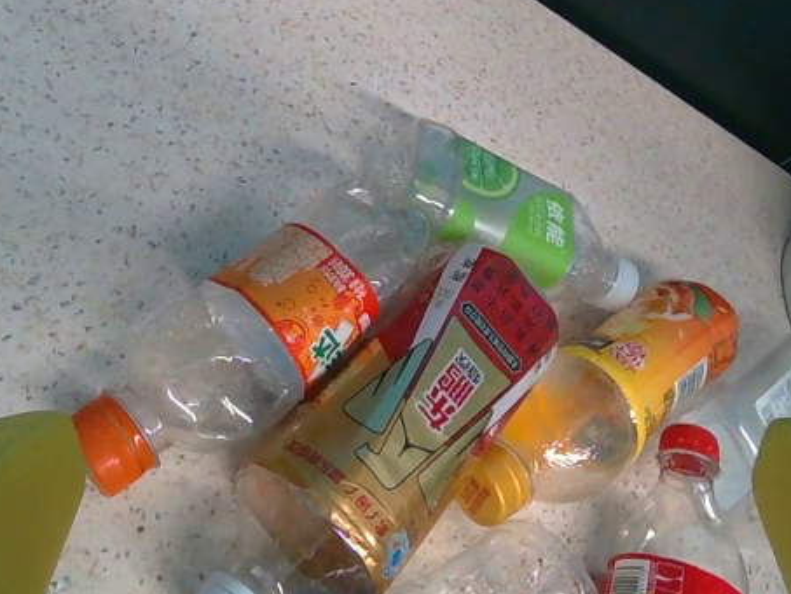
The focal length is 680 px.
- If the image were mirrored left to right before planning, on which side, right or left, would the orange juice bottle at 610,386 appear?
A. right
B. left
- B
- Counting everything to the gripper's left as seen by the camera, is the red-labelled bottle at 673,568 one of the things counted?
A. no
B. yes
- A
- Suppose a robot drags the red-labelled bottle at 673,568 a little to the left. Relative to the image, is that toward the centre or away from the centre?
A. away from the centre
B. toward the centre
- B
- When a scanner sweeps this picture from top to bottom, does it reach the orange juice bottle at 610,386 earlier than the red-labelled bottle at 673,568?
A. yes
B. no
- A
